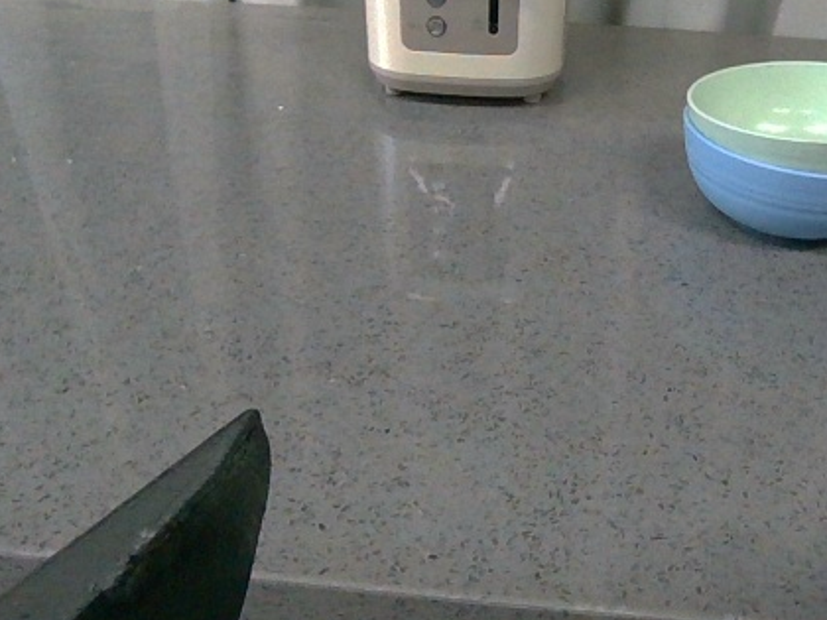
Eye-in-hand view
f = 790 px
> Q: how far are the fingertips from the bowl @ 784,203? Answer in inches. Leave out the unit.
13.2
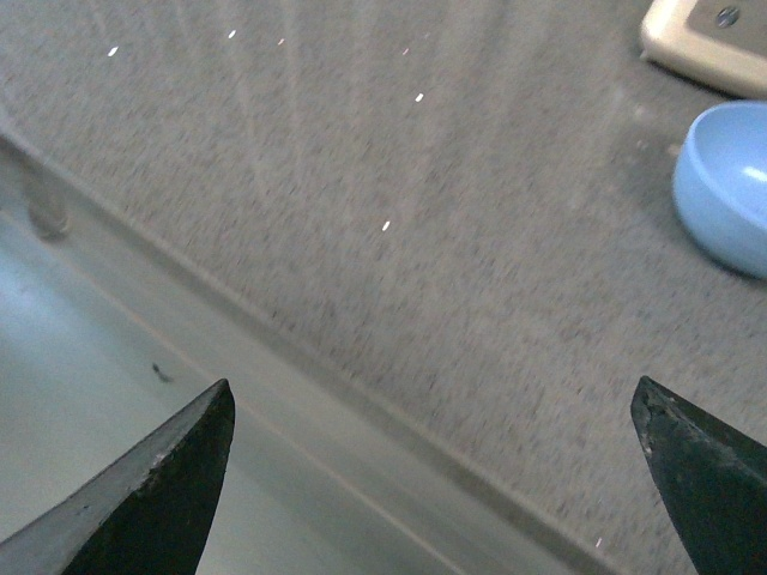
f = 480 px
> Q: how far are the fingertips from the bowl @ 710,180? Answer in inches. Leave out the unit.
10.2
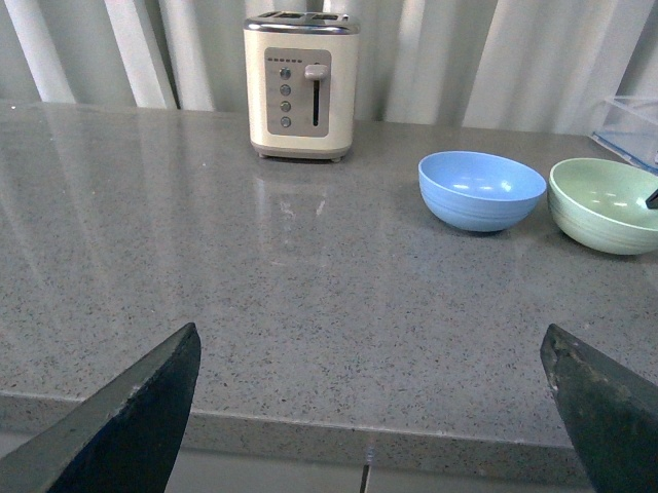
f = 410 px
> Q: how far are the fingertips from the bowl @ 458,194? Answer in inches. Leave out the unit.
12.7
